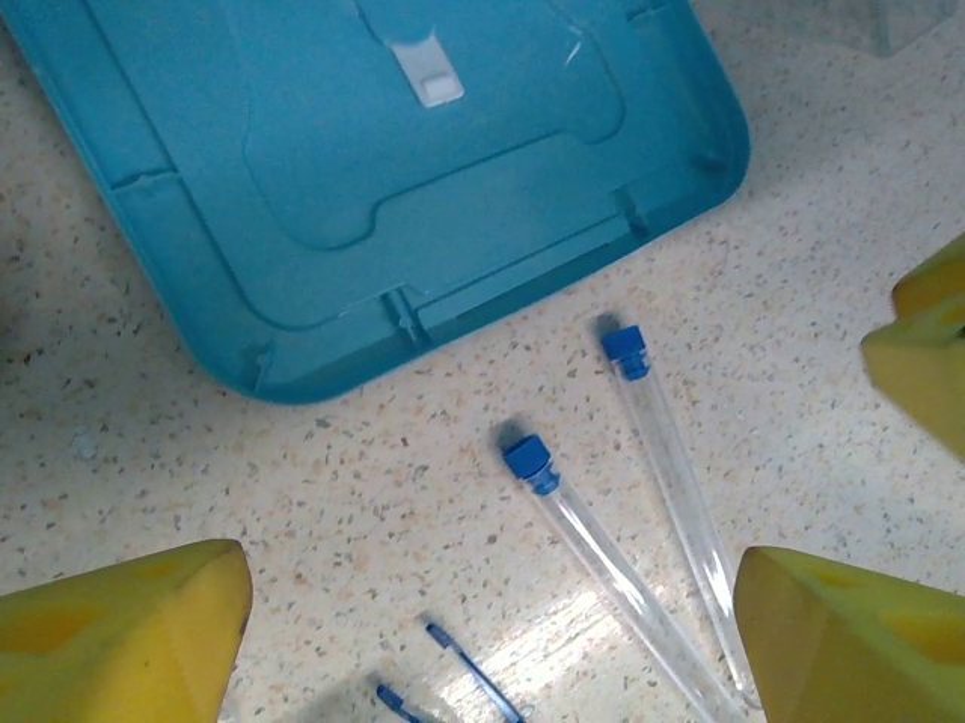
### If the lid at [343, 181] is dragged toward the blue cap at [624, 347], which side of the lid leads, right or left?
right

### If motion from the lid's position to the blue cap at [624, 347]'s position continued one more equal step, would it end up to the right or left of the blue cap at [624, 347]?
right

